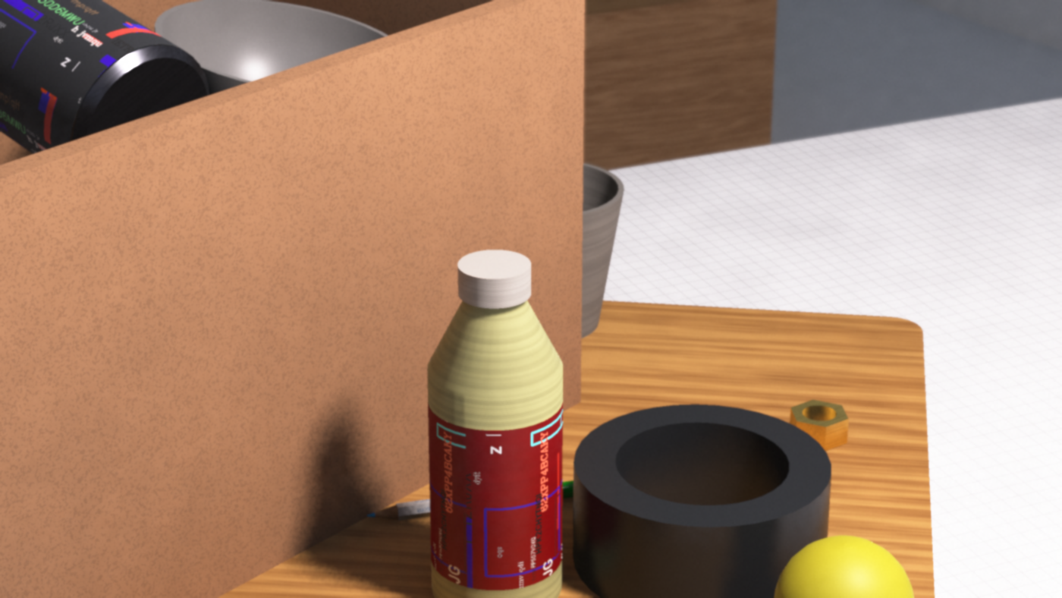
What is the Euclidean distance between the bottle at [495, 440] and the nut at [821, 422]?

232 mm

What's the distance from my viewpoint to the bottle at [495, 440]?

931 mm

Based on this photo, what's the distance between the spot at pixel [570, 465] and the spot at pixel [92, 53]?

303 mm

Looking at this photo, what's the depth of the spot at pixel [64, 28]?

979 mm

The nut at [821, 422] — depth?

1103 mm

